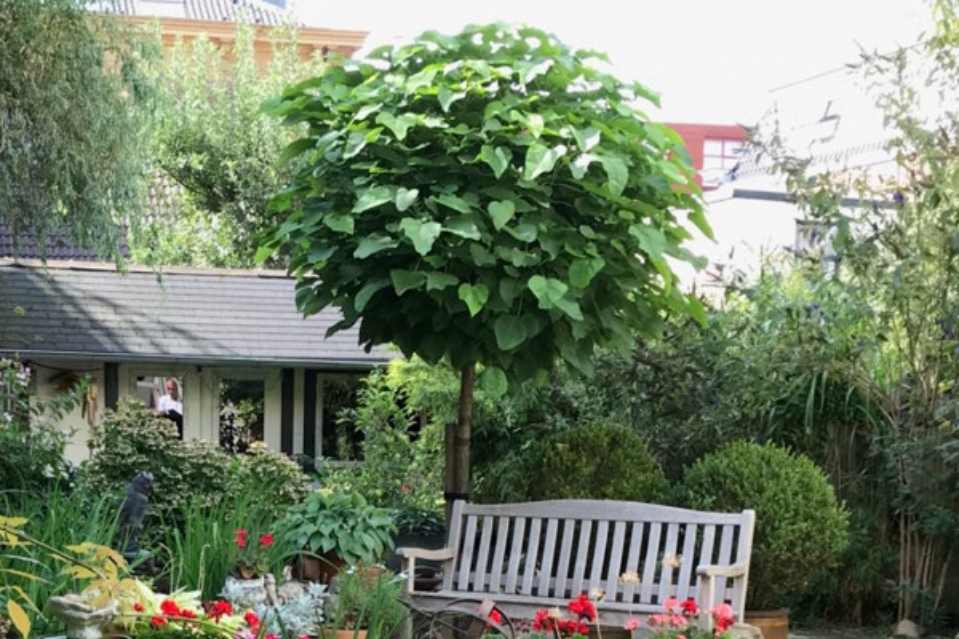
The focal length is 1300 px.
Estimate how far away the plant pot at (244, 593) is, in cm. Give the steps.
Edge pixels: (221, 591), (267, 593)
Physical size: about 20.1 cm
Size in the image = sqrt((267 - 221)^2 + (593 - 591)^2) = 46 px
Depth = focal length * physical size / size in the image = 1300 * 20.1 / 46 = 568.0 cm
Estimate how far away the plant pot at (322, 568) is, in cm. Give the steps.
Edge pixels: (294, 565), (343, 565)
Physical size: about 25.6 cm
Size in the image = 343 - 294 = 49 px
Depth = focal length * physical size / size in the image = 1300 * 25.6 / 49 = 679.2 cm
